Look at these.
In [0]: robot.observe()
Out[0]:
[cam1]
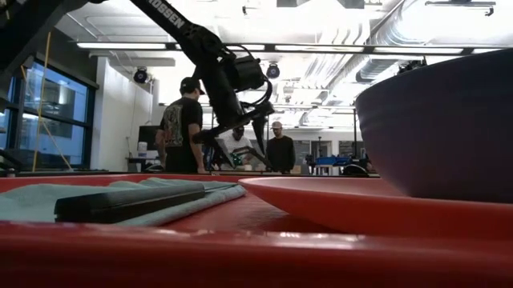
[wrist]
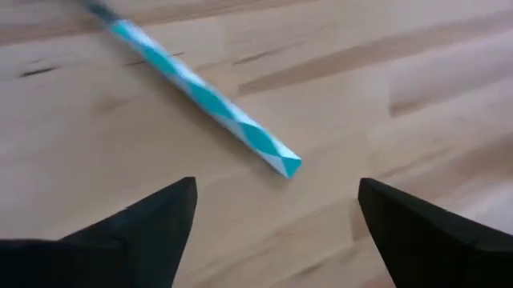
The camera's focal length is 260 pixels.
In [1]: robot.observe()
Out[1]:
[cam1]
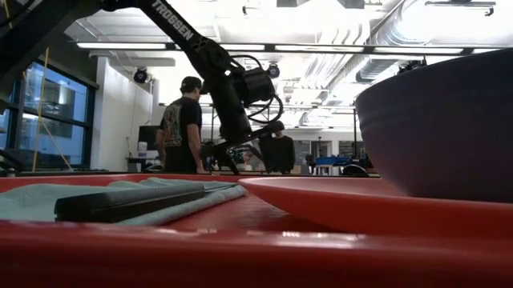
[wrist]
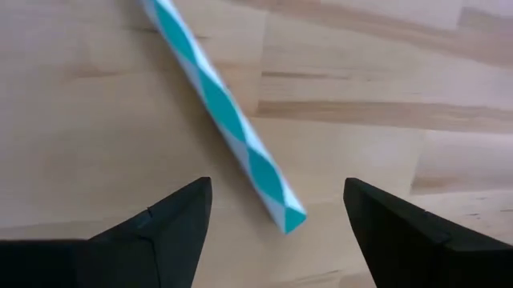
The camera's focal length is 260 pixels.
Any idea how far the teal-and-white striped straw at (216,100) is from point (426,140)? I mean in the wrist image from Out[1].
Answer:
13.8 cm.
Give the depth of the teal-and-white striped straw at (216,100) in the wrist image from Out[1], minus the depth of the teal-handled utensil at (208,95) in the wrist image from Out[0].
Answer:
-3.7 cm.
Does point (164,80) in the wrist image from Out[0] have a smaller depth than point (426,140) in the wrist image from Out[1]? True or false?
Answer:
True.
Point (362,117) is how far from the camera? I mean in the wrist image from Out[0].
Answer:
18.6 cm.
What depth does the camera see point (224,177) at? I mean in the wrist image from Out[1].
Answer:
11.6 cm.
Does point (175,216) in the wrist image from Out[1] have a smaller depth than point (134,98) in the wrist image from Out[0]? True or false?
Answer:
True.
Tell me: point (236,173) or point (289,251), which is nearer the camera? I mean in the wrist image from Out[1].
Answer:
Point (236,173).
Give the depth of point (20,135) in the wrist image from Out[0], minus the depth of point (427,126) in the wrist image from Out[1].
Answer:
-4.7 cm.
